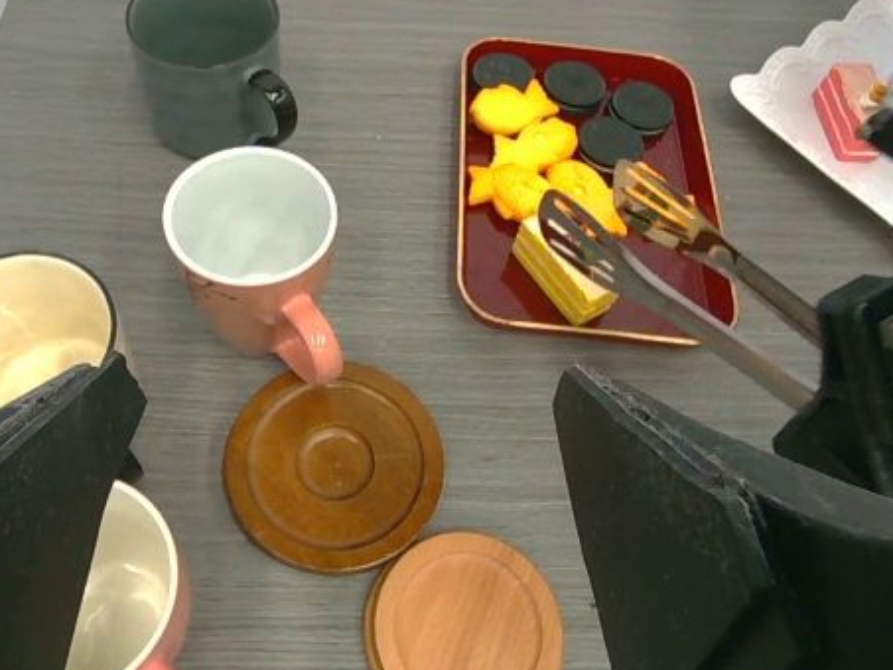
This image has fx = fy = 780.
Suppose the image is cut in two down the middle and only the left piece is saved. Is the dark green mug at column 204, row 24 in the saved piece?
yes
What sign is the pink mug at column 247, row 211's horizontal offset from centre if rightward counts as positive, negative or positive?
negative
